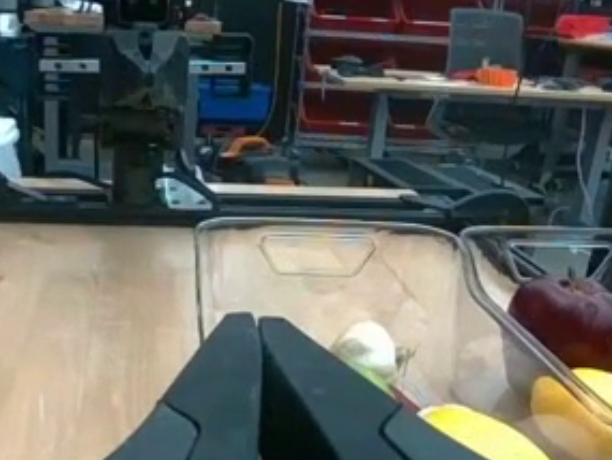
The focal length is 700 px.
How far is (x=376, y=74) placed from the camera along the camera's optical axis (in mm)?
3627

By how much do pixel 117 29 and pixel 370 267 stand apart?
27.4 centimetres

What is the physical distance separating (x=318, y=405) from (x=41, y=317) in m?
0.488

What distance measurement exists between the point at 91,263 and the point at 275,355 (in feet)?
1.887

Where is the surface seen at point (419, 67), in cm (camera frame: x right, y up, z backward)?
(61.2, 90.4, -402.3)

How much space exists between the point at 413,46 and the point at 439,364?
3670 mm

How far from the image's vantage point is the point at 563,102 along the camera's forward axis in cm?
355.0

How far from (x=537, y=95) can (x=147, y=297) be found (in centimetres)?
326.4

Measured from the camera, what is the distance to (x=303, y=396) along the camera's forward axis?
0.080 meters

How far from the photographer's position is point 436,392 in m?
0.489

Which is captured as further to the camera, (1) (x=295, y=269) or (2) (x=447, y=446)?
(1) (x=295, y=269)

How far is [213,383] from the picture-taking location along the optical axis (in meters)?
0.080

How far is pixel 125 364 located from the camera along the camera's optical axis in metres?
0.469

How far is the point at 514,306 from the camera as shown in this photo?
0.475m

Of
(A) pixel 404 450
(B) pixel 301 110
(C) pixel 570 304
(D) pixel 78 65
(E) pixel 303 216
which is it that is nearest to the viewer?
(A) pixel 404 450

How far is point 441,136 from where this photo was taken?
3839mm

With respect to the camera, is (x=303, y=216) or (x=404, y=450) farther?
(x=303, y=216)

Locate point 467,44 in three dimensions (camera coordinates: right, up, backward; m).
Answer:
(0.794, 0.942, -3.691)

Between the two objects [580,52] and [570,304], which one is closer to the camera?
[570,304]

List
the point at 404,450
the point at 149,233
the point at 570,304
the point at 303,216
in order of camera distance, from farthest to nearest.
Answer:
the point at 303,216 > the point at 149,233 > the point at 570,304 > the point at 404,450

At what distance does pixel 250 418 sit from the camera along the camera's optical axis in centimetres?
7.3

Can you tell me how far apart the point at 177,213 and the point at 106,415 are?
1.204 ft

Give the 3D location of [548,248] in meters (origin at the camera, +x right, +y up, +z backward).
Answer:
(0.162, -0.012, -0.505)
